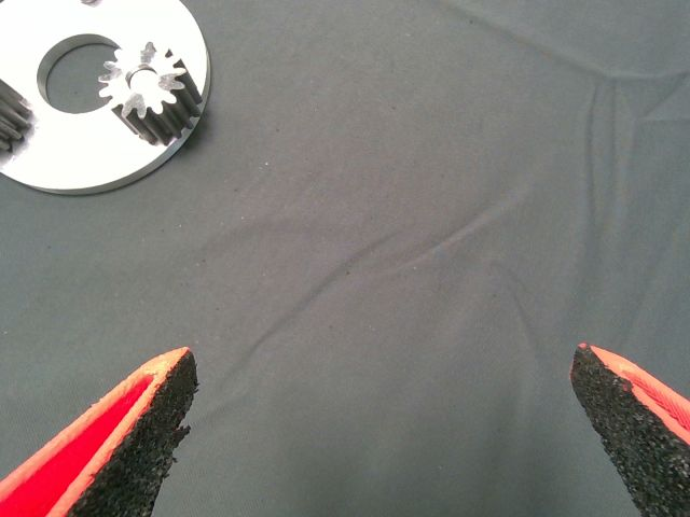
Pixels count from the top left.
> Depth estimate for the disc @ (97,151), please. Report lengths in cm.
It's 21.2 centimeters away.
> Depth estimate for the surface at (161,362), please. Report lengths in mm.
Estimated at 90 millimeters.
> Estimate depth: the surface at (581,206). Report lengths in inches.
Somewhere near 8.6 inches.
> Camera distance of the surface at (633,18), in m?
0.243 meters or so.
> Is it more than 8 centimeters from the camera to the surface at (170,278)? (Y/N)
Y.
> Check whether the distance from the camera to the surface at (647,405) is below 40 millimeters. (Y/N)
N.
